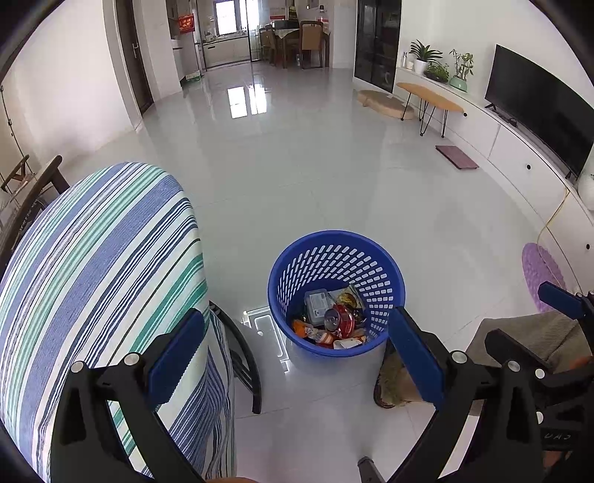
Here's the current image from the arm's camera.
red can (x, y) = (x=339, y=318)
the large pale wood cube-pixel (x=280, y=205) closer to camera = no large pale wood cube in view
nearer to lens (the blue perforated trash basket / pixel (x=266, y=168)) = the blue perforated trash basket
